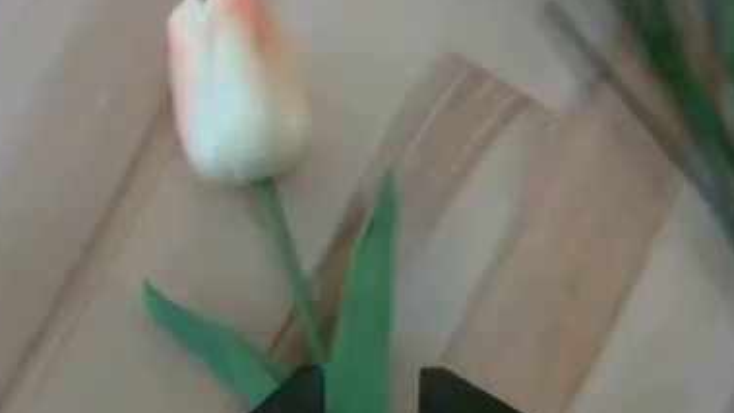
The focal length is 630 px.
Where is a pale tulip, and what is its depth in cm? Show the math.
Position in the image: (241, 101)
Opposite edges: (206, 0), (262, 179)
Span in pixels = sqrt((262 - 206)^2 + (179 - 0)^2) = 188 px
True span ≈ 4.2 cm
Distance = focal length * true span / span in pixels = 630 * 4.2 / 188 = 14.1 cm
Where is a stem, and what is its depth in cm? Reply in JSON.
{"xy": [275, 216], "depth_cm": 17.0}
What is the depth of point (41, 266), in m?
0.161
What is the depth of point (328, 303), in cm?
17.1
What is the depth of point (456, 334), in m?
0.177
